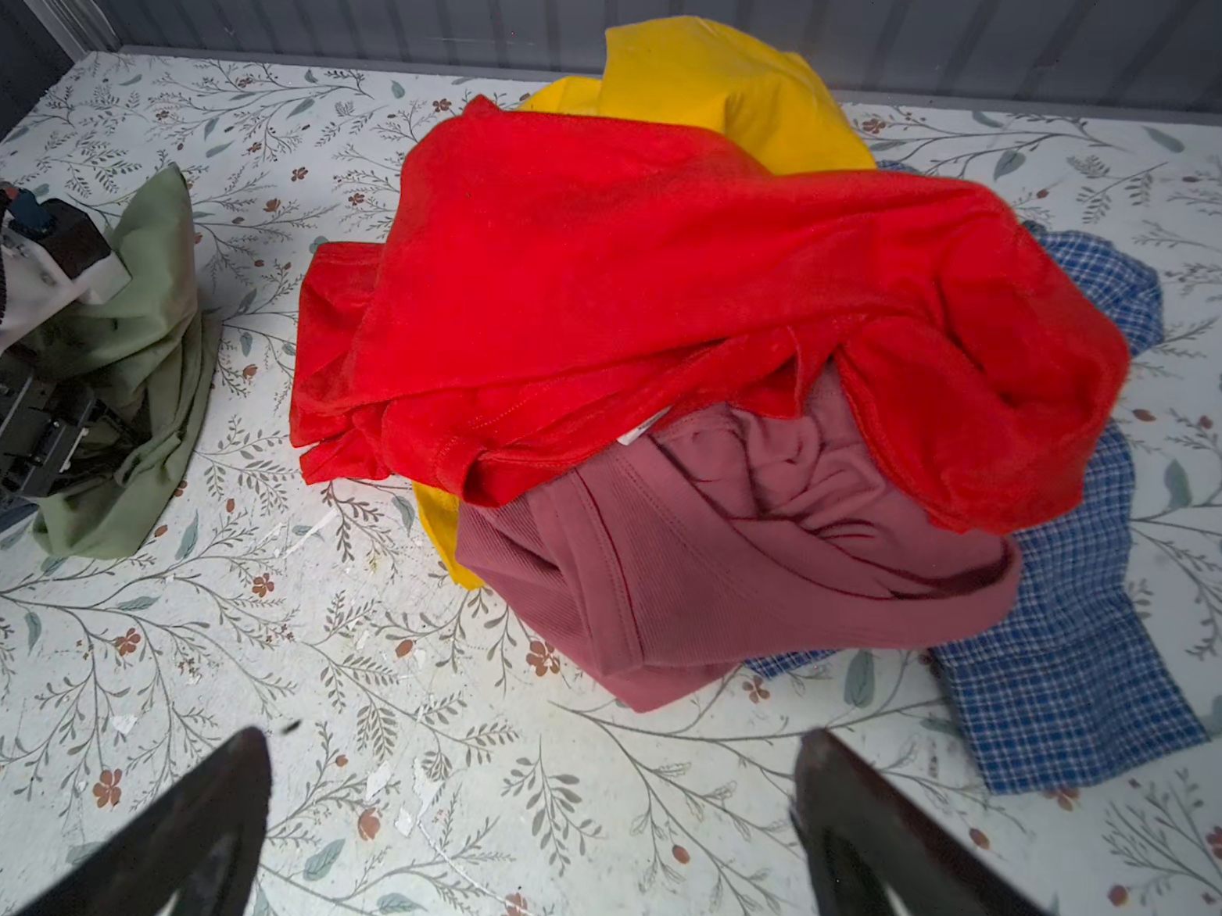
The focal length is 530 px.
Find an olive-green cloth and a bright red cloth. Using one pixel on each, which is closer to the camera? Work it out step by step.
Olive-green cloth: at (137, 343), depth: about 32.1 cm
Bright red cloth: at (600, 275), depth: about 22.1 cm
Comparison: 22.1 < 32.1
Answer: bright red cloth
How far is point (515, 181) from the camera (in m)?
0.242
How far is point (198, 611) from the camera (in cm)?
32.5
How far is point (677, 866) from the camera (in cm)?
24.1
